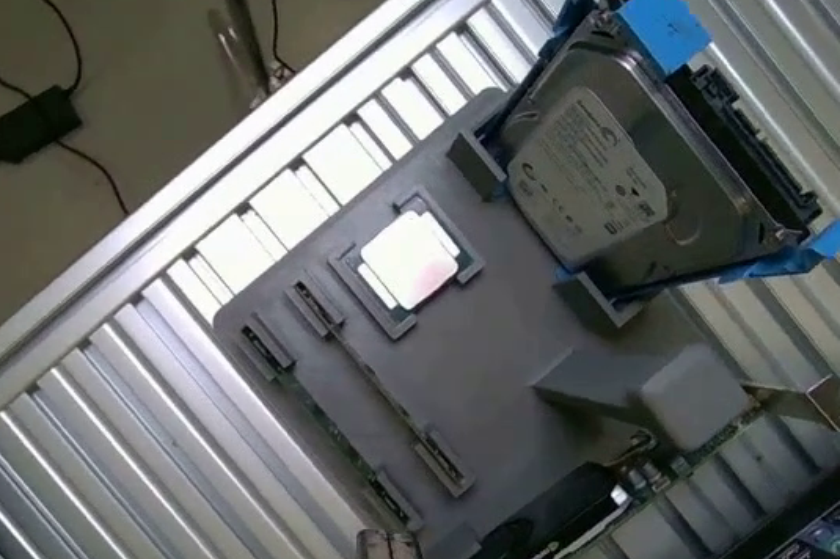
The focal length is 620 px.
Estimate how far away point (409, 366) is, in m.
0.344
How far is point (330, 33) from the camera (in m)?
1.185
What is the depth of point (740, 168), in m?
0.196
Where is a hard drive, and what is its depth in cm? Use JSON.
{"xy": [642, 176], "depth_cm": 22.6}
